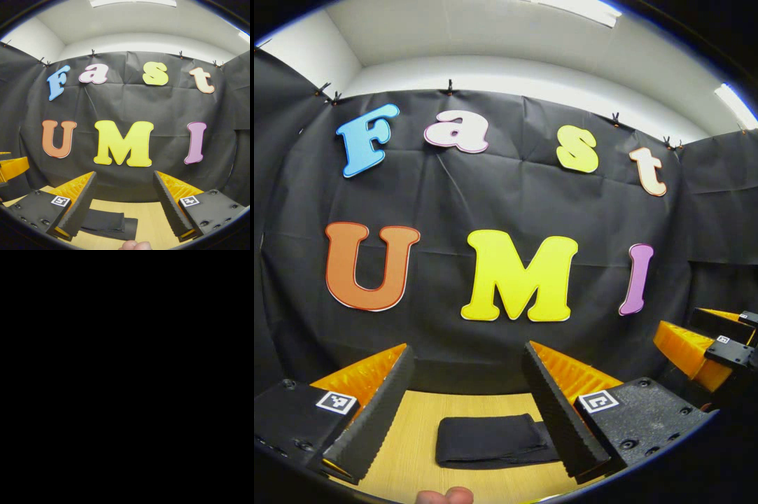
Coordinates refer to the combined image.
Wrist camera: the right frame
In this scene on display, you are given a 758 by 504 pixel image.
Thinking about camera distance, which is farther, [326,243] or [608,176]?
[608,176]

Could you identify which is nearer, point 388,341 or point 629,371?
point 388,341

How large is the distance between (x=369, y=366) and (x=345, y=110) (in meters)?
0.99

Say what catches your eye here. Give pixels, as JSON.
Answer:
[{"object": "black jeans", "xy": [491, 440]}, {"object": "wooden table", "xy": [418, 434]}]

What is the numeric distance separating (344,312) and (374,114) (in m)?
0.78

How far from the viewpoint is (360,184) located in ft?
1.79

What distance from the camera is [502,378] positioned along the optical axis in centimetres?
58.9

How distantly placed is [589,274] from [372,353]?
710 mm

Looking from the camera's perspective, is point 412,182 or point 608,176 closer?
point 412,182

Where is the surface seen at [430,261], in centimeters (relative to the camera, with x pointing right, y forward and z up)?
(-20.3, 57.5, -3.1)

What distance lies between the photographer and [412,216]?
1.895ft

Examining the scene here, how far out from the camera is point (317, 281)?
50.1cm

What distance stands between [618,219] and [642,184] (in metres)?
0.23

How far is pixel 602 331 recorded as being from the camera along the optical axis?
0.66 meters

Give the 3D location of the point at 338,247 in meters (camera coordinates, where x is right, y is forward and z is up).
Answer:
(-0.488, 0.527, 0.019)

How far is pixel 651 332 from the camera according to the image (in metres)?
0.71

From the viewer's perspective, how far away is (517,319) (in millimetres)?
605

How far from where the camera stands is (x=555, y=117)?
0.69 m
